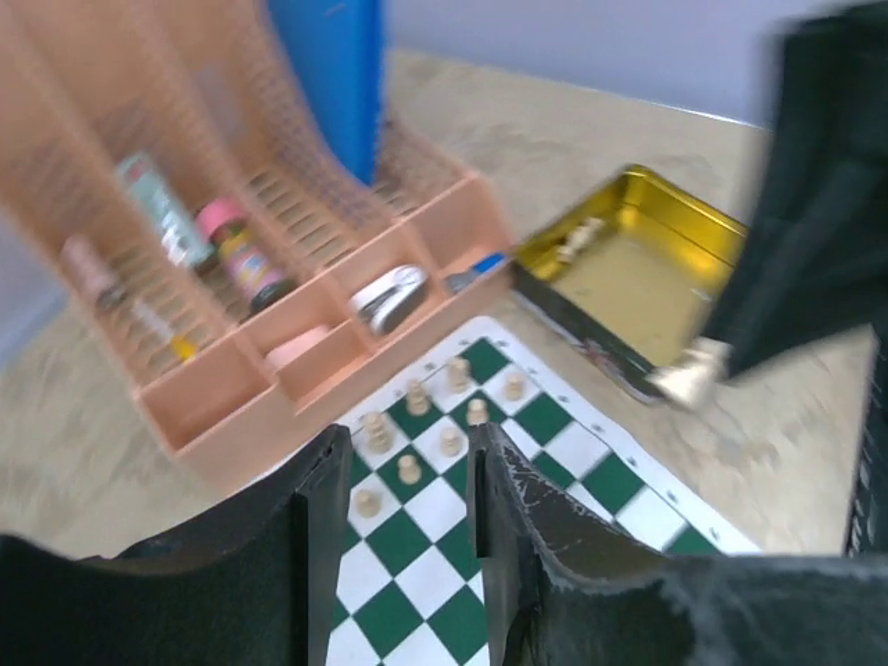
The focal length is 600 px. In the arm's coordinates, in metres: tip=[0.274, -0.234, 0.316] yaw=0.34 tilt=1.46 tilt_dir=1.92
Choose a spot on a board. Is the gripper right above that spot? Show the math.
Board: at (408, 609)
Going straight down, the gripper lands at: (468, 644)
Gap right in the picture ≈ -0.040 m
Gap up in the picture ≈ 0.022 m
Picture right, in the arm's axes = (cos(yaw), sin(yaw)) = (cos(0.34), sin(0.34)) = (0.943, 0.333)
Picture up, in the arm's axes = (-sin(yaw), cos(yaw)) = (-0.333, 0.943)
Move = gap right * picture right + gap up * picture up = -0.040 * (0.943, 0.333) + 0.022 * (-0.333, 0.943) = (-0.045, 0.007) m
Target = tip + move = (0.274, -0.234) + (-0.045, 0.007) = (0.229, -0.227) m
Distance to move = sqrt((-0.045)^2 + 0.007^2) = 0.046 m
Lined up (within 0.02 m)? 0.046 >= 0.02, so no
